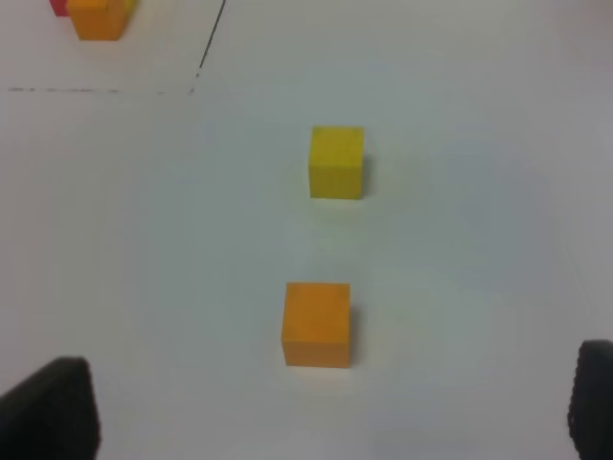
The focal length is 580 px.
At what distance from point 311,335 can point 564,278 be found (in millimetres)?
184

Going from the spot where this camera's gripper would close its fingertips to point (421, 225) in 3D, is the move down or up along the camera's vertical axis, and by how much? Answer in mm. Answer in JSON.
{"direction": "up", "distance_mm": 37}

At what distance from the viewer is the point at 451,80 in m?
0.528

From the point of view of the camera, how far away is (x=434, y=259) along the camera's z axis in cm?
41.4

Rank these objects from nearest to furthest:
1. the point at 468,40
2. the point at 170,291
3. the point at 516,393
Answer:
1. the point at 516,393
2. the point at 170,291
3. the point at 468,40

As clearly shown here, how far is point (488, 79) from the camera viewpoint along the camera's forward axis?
52.6 centimetres

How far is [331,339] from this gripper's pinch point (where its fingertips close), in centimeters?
22.7

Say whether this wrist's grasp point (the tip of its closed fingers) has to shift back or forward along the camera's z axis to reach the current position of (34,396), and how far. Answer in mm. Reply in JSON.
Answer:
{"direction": "back", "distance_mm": 21}

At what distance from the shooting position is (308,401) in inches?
14.04

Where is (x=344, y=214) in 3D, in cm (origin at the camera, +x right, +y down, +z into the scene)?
(3.1, -1.5, 44.3)

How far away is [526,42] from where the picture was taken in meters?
0.554

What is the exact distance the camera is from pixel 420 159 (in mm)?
472

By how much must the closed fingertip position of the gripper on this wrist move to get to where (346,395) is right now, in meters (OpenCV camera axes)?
(0.021, 0.069, 0.238)

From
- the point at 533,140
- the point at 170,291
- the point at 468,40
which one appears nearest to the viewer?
the point at 170,291

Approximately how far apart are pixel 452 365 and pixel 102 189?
0.304 metres

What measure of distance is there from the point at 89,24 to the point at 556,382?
517mm

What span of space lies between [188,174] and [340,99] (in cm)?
15.5

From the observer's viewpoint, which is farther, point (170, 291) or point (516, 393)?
point (170, 291)

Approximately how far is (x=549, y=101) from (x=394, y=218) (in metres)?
0.189

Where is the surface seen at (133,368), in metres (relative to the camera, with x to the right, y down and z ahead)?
(-0.111, 0.087, 0.377)

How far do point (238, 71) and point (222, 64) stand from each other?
0.019 m

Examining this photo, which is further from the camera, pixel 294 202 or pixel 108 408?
pixel 294 202

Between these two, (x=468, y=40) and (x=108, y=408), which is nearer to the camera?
(x=108, y=408)

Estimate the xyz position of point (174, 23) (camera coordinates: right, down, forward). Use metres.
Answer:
(-0.135, -0.219, 0.606)

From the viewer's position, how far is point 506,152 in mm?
471

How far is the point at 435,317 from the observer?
1.267ft

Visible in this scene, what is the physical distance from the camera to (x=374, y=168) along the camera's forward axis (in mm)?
470
